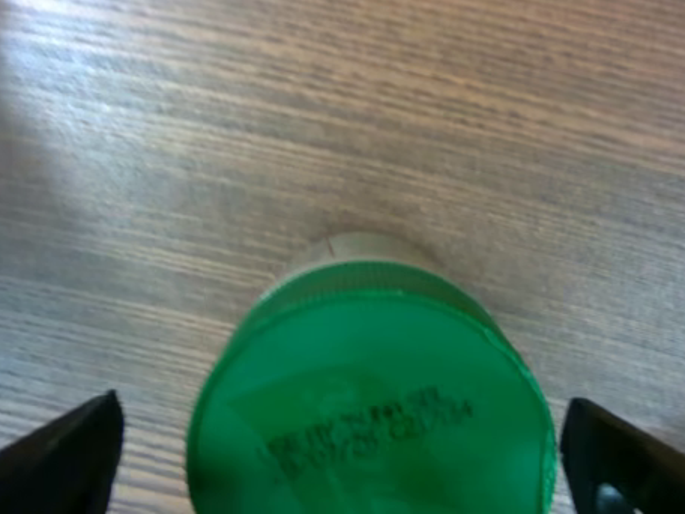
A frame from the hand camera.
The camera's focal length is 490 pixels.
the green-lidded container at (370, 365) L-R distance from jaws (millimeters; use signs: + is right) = 5
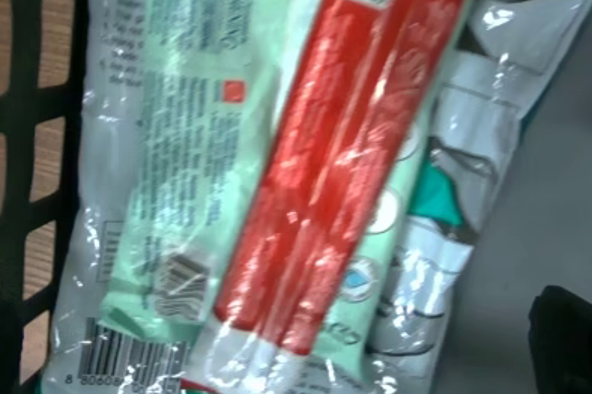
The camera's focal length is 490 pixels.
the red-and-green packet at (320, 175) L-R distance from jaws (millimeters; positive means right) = 11
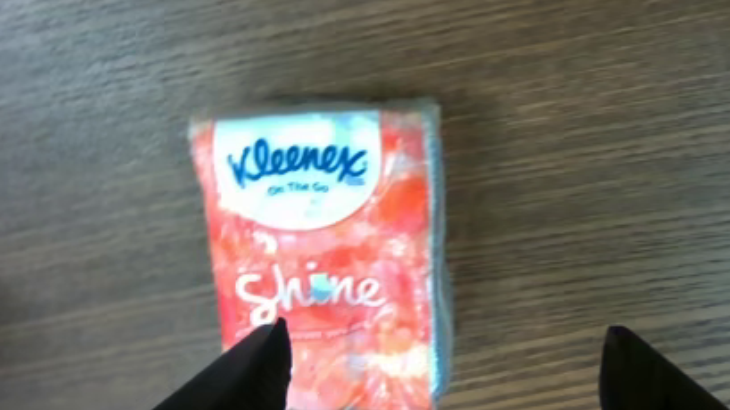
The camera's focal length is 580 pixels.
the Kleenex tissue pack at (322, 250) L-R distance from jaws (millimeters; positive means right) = -27
